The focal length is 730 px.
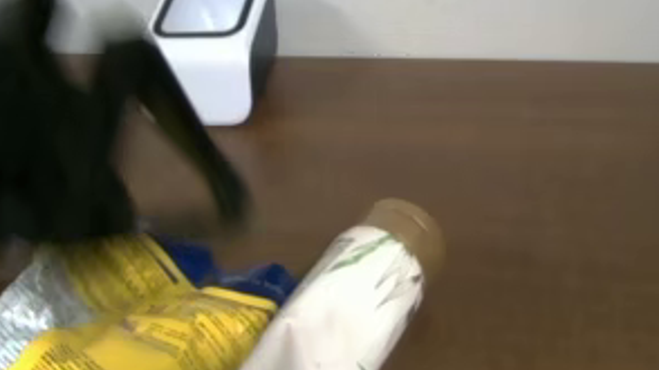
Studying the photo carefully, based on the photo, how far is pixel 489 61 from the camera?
0.613 m

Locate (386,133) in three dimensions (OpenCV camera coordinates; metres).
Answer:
(0.041, -0.038, 0.521)

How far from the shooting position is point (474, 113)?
537 millimetres

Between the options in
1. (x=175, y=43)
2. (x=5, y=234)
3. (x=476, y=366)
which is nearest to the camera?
(x=5, y=234)

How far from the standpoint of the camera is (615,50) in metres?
0.587

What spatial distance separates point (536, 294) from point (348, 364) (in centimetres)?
12.2

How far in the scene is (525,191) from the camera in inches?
17.54

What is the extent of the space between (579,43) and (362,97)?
0.187 metres

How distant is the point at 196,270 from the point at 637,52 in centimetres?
40.5

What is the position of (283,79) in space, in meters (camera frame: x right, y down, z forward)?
(-0.039, -0.090, 0.617)

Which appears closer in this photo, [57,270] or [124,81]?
[124,81]

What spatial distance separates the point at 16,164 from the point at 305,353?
0.451 ft

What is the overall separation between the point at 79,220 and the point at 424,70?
45.8cm

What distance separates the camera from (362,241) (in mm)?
326

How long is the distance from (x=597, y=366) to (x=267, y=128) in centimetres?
29.9

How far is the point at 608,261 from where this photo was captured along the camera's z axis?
384 mm

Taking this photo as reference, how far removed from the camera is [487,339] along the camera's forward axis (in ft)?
1.130

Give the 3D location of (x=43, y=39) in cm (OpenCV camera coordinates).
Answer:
(-7.3, -3.8, 18.5)

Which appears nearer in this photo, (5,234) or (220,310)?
(5,234)

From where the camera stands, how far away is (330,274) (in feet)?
1.010

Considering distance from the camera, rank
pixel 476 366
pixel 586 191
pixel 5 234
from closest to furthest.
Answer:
pixel 5 234 → pixel 476 366 → pixel 586 191

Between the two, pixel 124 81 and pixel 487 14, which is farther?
pixel 487 14

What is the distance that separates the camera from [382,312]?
30.8 cm
